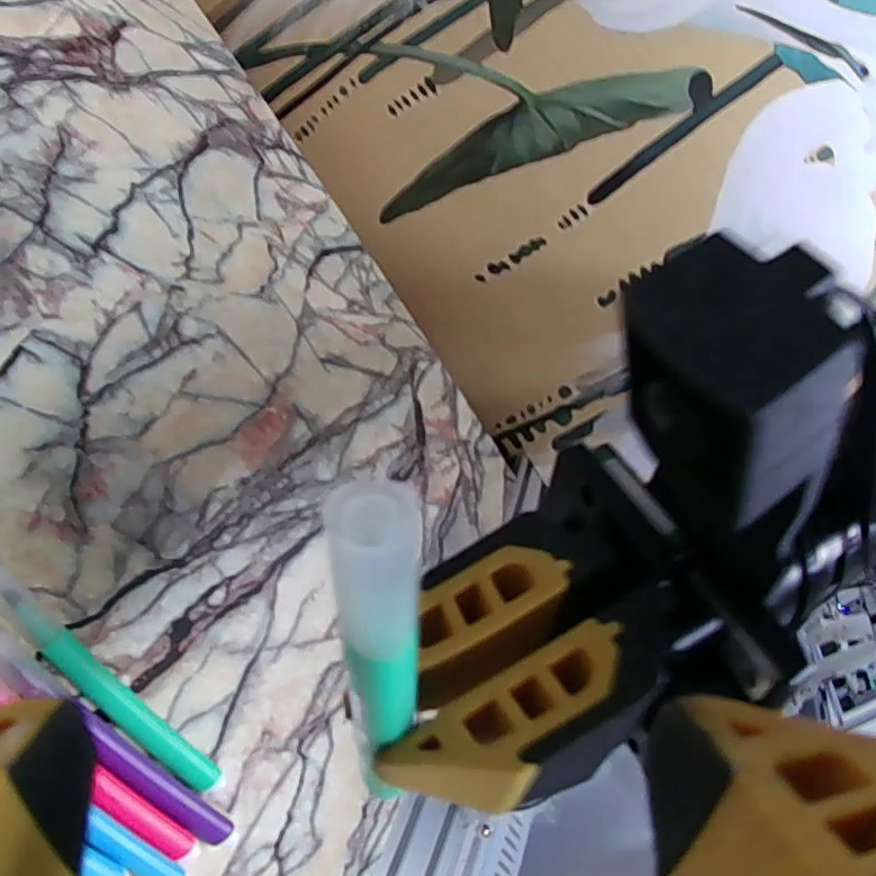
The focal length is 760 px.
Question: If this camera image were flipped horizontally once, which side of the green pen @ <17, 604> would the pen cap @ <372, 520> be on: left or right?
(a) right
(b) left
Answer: (b) left

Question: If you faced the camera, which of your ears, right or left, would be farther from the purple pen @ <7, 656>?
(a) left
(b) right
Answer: (a) left

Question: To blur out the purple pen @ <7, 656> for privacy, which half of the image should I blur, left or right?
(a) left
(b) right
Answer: (a) left

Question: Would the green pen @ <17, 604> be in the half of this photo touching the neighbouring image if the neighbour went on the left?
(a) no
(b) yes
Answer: (b) yes

